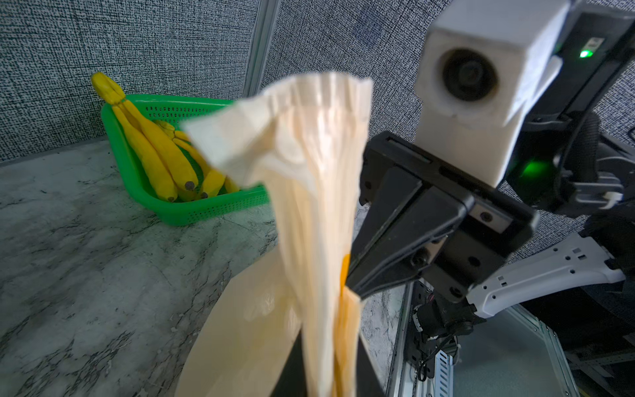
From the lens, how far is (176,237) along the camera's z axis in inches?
14.97

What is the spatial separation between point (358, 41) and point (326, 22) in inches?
3.80

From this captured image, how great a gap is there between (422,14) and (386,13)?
81 mm

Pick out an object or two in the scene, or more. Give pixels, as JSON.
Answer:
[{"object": "basket", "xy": [192, 213]}]

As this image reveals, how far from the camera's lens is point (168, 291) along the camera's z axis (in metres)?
0.331

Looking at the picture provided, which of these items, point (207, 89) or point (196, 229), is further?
point (207, 89)

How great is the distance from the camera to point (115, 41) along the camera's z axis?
39.3 cm

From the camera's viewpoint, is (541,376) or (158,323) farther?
(541,376)

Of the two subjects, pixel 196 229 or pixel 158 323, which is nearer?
pixel 158 323

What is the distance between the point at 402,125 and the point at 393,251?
0.592 meters

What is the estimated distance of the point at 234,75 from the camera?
66.2cm

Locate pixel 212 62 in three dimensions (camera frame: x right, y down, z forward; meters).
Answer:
(-0.291, -0.341, 0.575)

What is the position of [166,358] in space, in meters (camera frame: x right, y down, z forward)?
(-0.206, 0.190, 0.288)

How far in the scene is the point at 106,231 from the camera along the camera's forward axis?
0.339 metres

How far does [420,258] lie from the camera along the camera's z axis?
12.4 centimetres

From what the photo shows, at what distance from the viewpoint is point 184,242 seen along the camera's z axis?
1.252ft

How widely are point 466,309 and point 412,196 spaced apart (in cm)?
40.0

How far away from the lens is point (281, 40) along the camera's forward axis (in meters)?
0.636
